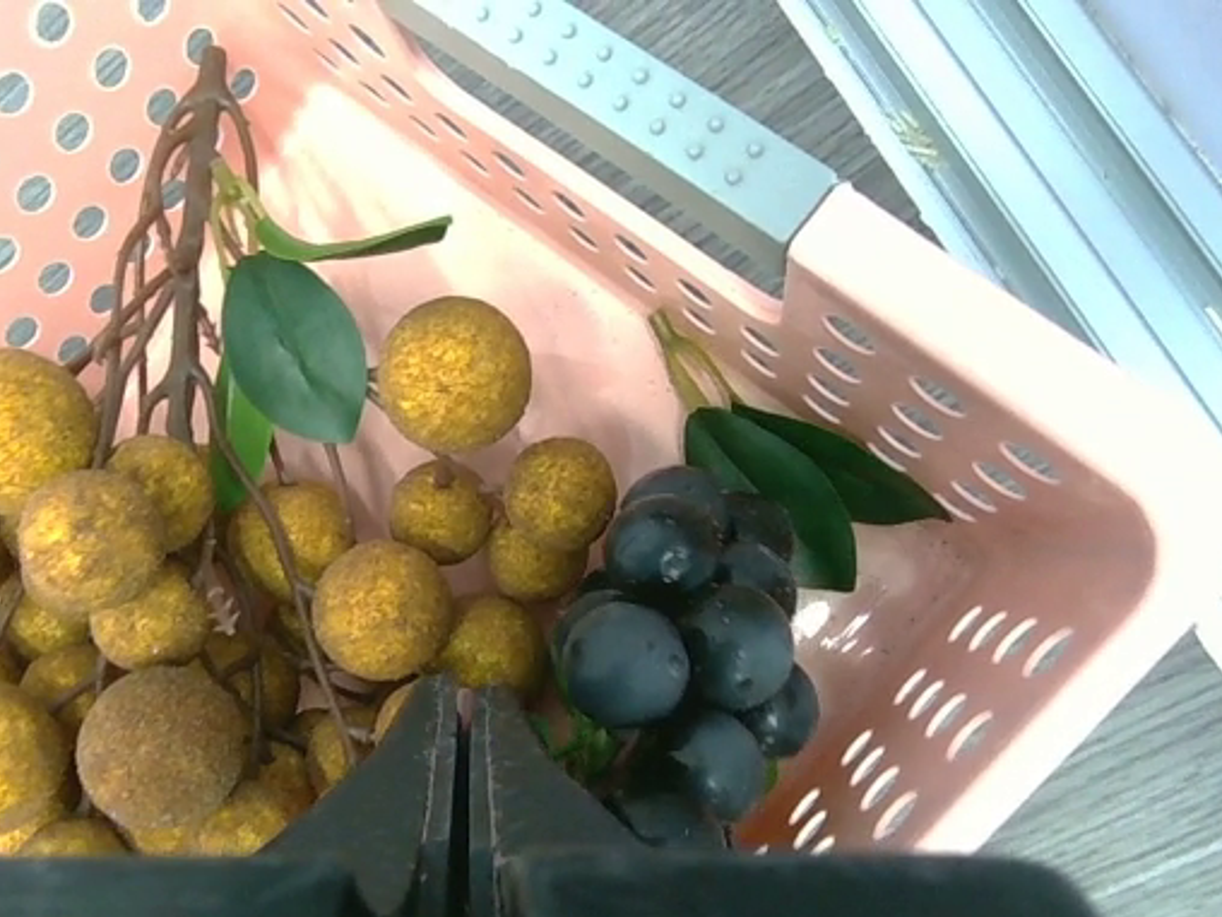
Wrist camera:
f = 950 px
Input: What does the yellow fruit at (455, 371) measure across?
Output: 26 millimetres or so.
